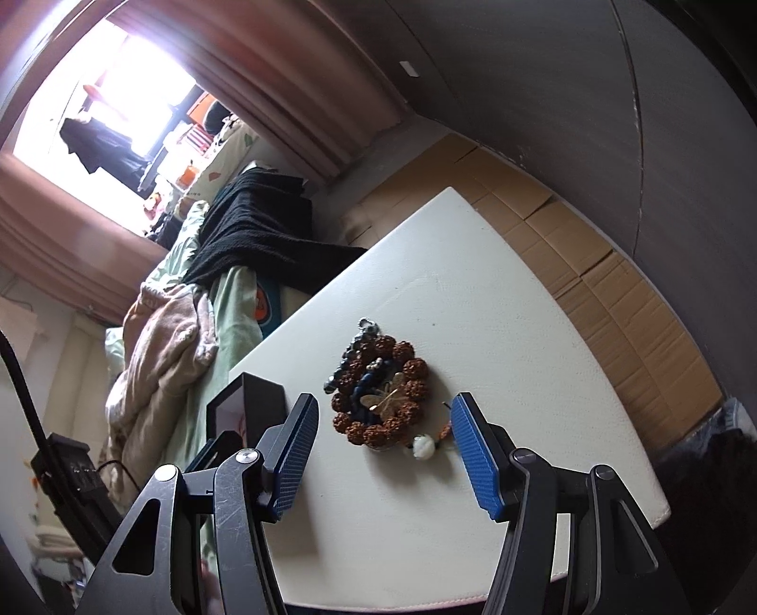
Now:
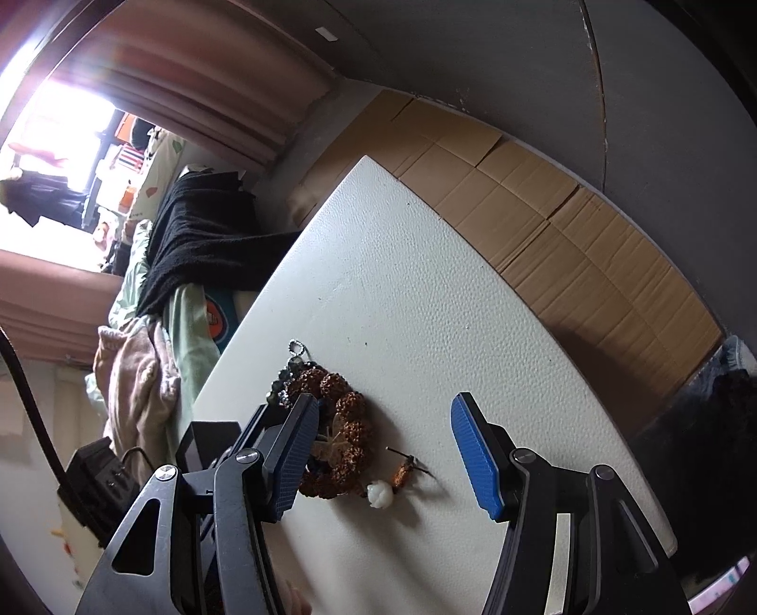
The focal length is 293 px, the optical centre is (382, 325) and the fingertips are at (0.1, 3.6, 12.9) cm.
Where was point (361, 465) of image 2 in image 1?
[415, 417]
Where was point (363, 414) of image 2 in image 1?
[425, 375]
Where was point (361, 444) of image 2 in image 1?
[418, 399]
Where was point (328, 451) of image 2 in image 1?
[382, 405]
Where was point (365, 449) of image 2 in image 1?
[420, 404]
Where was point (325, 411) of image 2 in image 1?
[388, 372]
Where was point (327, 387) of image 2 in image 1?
[400, 349]
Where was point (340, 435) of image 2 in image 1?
[399, 391]
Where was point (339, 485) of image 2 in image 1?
[391, 432]
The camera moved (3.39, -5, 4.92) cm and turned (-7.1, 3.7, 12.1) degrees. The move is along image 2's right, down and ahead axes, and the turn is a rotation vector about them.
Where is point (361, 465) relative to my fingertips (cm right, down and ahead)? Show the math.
Match in image 1: (415, 417)
Lens distortion: too large to triangulate
Depth ≈ 16.8 cm
Right of the camera ≈ -1.3 cm
Down from the camera ≈ 8.8 cm
From the fingertips = (right, down, depth) - fingertips = (-1.3, 8.8, 16.8) - (0.1, 3.6, 12.9) = (-1.4, 5.2, 3.9) cm
Would closing now pinch that exact spot? no
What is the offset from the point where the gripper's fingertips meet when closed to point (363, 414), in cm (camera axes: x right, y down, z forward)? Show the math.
Match in image 1: (425, 375)
Lens distortion: small
With the camera's turn undone = (425, 375) rotated by (7.1, -3.7, -12.1) degrees = (411, 330)
Disparity in y = 330 - 414 = -84 px
Pixels from centre = 330 - 325 = 5 px
Depth = (focal length · move down - pixels from centre · move ahead) / disparity = (293 · (-5) - 5 · 4.92) / (-84) = (-1465 - 24.6) / (-84) = -1489.6 / (-84) = 17.7 cm
Right of the camera ≈ -1.2 cm
Down from the camera ≈ 5.6 cm
From the fingertips = (right, down, depth) - fingertips = (-1.2, 5.6, 17.7) - (0.1, 3.6, 12.9) = (-1.3, 2.0, 4.8) cm
Would closing now pinch that exact spot? no
